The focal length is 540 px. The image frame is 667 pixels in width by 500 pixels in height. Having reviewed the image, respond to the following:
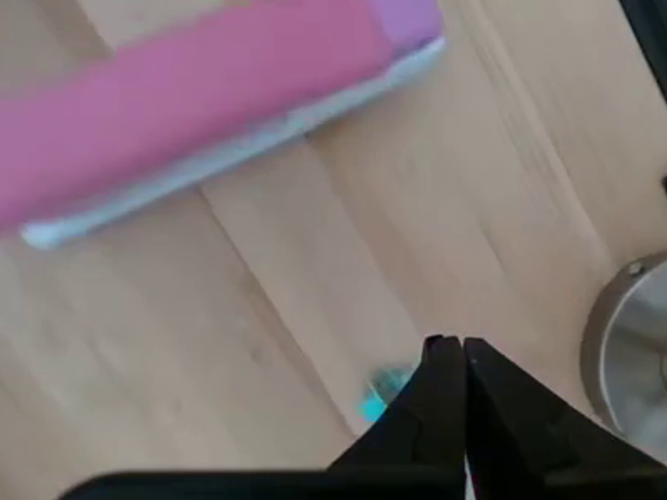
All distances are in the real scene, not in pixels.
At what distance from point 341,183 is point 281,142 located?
0.028m

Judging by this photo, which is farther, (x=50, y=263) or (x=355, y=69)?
(x=50, y=263)

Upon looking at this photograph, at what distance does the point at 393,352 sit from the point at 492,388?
0.156 m

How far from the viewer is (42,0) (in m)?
0.220

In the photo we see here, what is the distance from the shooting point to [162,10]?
0.723 feet

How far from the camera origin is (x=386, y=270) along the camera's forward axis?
0.229 metres

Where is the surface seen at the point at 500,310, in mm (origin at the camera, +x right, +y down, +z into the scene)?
(74, 27, 231)

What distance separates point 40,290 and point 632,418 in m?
0.251

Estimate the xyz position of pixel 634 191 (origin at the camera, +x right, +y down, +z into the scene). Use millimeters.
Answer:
(137, -27, 229)

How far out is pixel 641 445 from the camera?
0.222m

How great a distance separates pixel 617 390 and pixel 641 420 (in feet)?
0.062

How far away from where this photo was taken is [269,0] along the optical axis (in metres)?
0.168

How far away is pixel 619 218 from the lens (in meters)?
0.230

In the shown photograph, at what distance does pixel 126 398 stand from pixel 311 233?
3.95 inches

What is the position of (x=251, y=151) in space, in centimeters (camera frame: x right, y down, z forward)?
(-3.0, -3.7, 21.4)

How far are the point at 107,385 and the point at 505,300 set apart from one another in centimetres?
16.9

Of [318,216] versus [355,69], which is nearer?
[355,69]

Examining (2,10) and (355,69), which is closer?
(355,69)

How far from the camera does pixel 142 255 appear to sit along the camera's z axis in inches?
8.92

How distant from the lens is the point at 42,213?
0.158 meters

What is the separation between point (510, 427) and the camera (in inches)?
2.59
